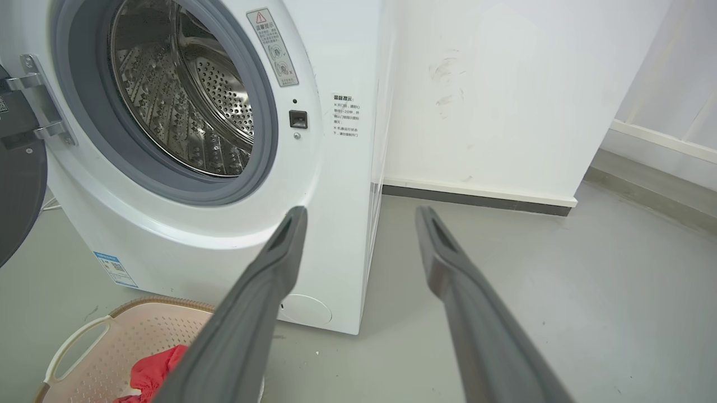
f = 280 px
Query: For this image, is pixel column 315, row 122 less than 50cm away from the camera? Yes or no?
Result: Yes.
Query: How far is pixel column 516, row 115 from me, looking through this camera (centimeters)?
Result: About 84.2cm.
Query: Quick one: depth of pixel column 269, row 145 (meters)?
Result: About 0.380m.
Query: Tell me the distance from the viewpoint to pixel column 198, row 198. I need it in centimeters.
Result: About 46.5cm.
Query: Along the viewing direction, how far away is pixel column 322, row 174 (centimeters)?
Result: About 37.0cm.
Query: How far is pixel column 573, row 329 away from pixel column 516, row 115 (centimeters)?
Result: About 61.0cm.
